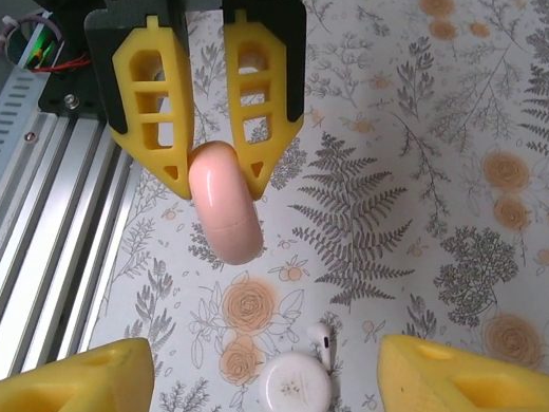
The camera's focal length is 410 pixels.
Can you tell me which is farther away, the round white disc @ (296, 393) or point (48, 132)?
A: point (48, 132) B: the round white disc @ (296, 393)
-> A
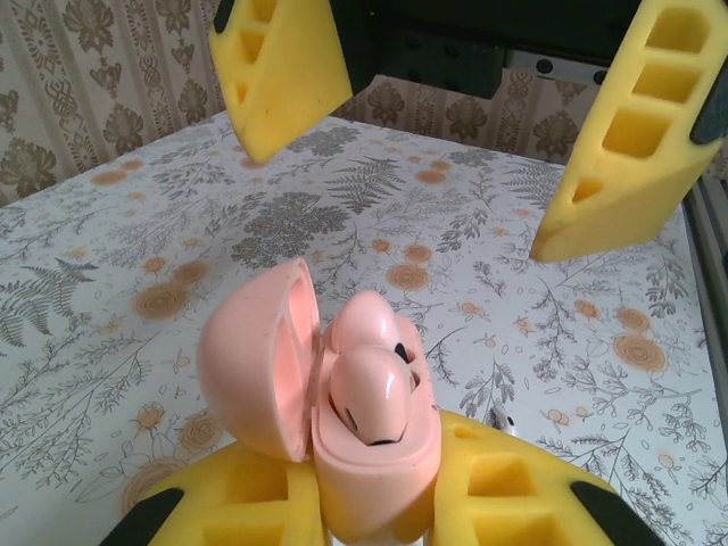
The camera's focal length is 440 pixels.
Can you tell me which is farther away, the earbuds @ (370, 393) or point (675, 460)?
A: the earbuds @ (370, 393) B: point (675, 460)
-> B
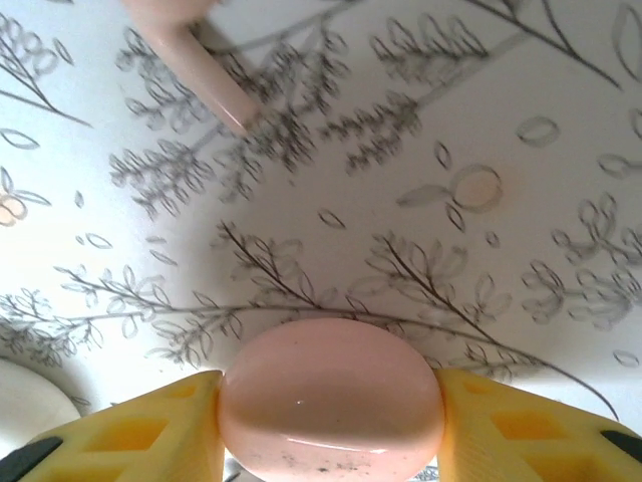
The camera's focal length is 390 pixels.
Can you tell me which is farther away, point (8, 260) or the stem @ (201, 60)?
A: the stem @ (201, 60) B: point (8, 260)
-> B
